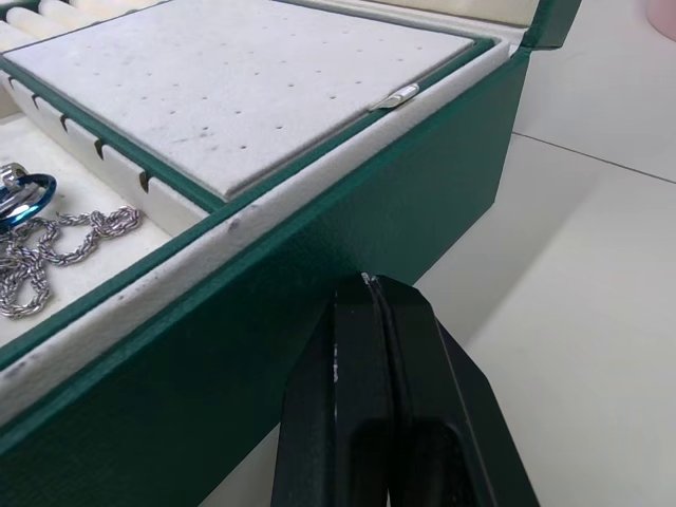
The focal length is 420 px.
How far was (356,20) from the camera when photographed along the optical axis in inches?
5.59

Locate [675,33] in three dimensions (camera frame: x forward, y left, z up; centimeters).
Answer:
(25.1, -20.8, 13.4)

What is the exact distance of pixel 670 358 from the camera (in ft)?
0.372

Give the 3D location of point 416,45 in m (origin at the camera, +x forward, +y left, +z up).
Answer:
(0.120, -0.024, 0.060)

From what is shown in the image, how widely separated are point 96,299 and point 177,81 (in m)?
0.084

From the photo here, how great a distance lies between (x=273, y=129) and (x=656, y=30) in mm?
306

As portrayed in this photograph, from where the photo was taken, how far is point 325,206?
0.079 meters

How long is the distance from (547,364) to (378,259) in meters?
0.058

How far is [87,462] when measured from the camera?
0.065m

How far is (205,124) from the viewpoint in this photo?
4.00 inches

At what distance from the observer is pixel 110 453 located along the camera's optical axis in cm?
6.8

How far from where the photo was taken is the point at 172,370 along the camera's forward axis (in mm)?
69

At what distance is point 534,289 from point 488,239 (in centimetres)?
2.5

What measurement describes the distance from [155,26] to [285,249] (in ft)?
0.431

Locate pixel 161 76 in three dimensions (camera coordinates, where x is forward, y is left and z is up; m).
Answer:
(0.123, 0.053, 0.053)

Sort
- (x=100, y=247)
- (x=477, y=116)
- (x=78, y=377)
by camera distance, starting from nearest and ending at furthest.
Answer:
1. (x=78, y=377)
2. (x=477, y=116)
3. (x=100, y=247)

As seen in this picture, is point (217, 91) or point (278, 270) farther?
point (217, 91)

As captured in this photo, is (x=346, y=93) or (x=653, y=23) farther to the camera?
(x=653, y=23)

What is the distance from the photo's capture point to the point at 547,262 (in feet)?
0.460

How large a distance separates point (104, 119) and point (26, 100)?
53mm

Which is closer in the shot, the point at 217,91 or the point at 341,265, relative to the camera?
the point at 341,265

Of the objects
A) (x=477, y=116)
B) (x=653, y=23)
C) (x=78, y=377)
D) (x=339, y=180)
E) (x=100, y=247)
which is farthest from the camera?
(x=653, y=23)

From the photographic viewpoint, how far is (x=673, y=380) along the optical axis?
4.30 inches
